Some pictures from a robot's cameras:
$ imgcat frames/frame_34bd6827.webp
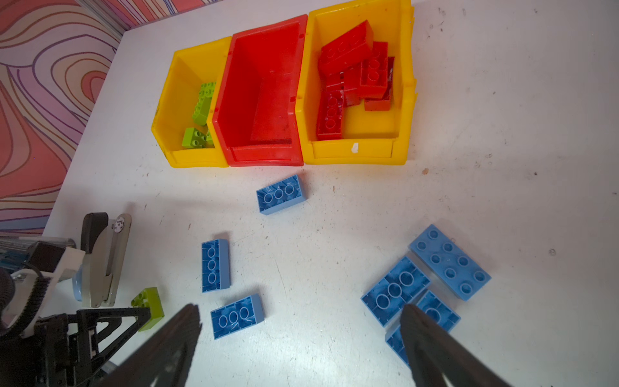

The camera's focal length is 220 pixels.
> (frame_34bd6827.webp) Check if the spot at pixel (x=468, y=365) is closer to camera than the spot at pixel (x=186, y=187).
Yes
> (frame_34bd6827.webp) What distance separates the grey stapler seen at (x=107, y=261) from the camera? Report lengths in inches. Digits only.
15.0
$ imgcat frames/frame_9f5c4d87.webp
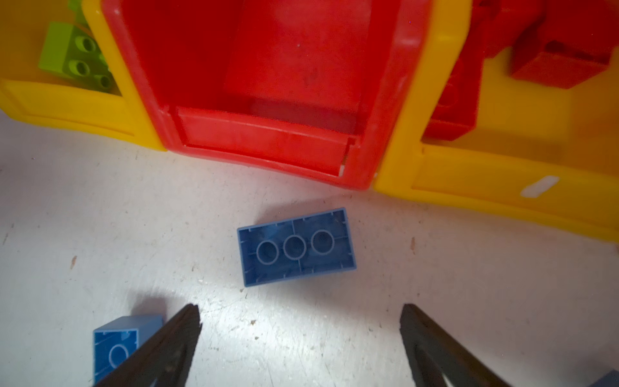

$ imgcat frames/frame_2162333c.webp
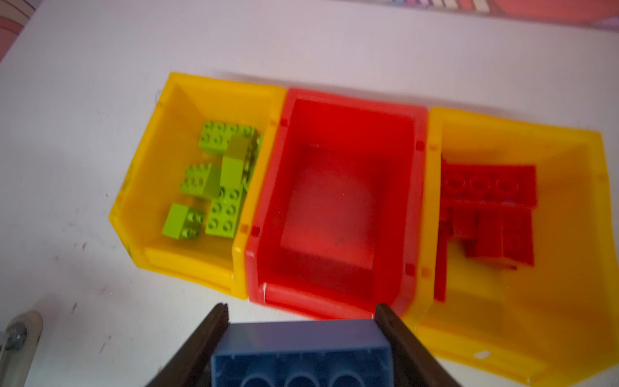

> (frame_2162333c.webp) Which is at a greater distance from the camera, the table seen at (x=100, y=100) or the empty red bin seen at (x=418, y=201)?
table
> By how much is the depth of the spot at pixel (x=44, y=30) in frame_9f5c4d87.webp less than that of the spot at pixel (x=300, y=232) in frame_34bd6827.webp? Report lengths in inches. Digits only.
5.6
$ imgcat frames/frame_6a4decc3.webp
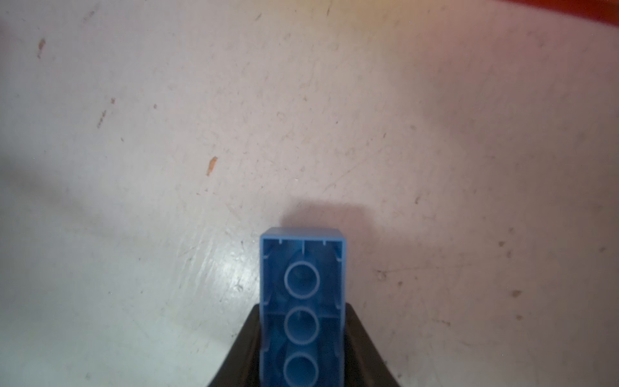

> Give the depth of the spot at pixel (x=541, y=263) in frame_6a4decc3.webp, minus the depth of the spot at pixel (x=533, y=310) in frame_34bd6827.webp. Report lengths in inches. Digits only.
-4.1
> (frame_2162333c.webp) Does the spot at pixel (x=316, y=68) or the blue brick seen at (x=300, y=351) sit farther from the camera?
spot at pixel (x=316, y=68)
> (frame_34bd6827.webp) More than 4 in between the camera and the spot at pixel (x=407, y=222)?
Yes
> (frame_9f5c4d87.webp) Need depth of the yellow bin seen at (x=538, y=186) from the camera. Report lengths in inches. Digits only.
3.6
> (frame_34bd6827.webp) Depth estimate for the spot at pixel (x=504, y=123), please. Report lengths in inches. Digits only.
9.5
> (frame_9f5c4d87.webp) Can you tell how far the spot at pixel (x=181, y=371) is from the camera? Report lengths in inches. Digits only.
3.2
